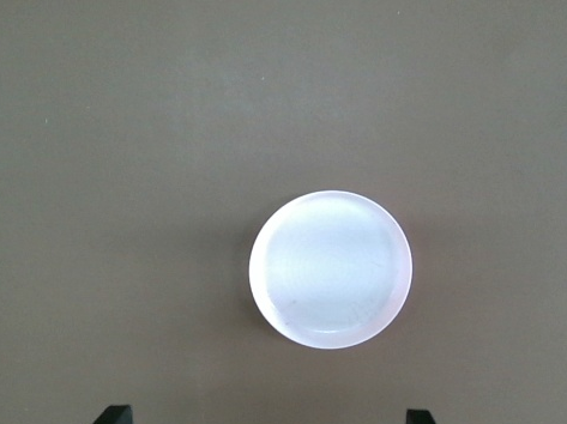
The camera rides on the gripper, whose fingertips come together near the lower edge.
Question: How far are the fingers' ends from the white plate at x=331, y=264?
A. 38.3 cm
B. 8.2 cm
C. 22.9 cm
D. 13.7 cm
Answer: A

